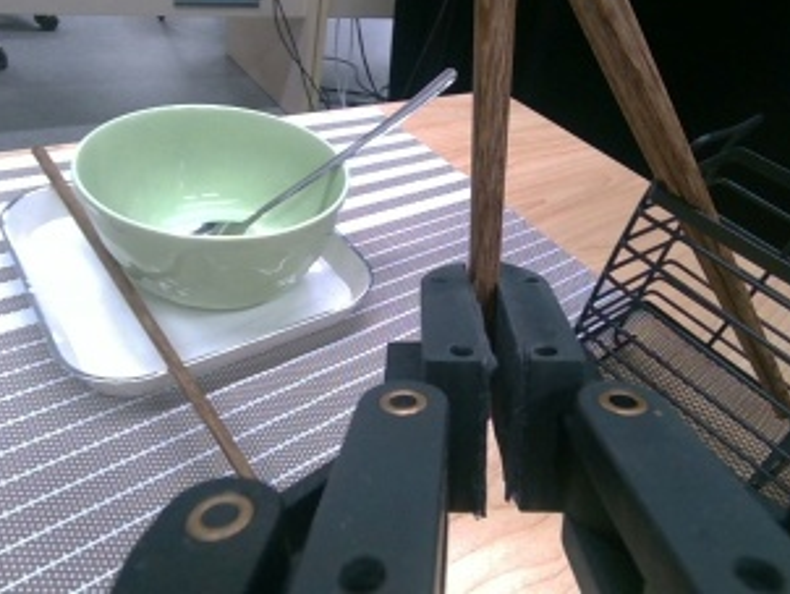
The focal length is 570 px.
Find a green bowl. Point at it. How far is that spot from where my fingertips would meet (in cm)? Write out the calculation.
Where the fingertips would meet: pixel (470, 317), depth ~ 11.4 cm
Green bowl: pixel (179, 166), depth ~ 30.5 cm
Ahead = object depth - fingertip depth = 30.5 - 11.4 = 19.1 cm
Right of the fingertips ~ -14.1 cm
Down from the fingertips ~ -6.9 cm
Straight-line distance = sqrt(ahead**2 + right**2 + down**2) = sqrt(19.1**2 + (-14.1)**2 + (-6.9)**2) = 24.7 cm
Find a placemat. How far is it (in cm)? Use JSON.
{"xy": [27, 469], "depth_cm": 20.7}
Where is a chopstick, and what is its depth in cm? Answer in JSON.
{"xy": [187, 383], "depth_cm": 22.1}
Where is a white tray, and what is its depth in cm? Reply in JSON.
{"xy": [100, 338], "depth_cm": 25.5}
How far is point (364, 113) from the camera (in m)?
0.501
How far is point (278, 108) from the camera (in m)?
1.750
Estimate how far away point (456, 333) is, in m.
0.087
